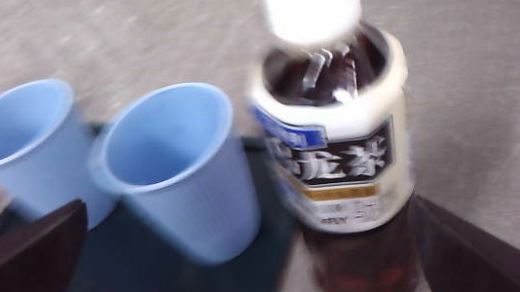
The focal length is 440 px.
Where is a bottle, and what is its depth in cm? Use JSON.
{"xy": [327, 92], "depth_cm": 14.9}
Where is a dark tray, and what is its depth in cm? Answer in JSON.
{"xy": [130, 277], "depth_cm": 31.1}
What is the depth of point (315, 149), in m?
0.158
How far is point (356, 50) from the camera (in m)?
0.148
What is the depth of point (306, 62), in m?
0.154
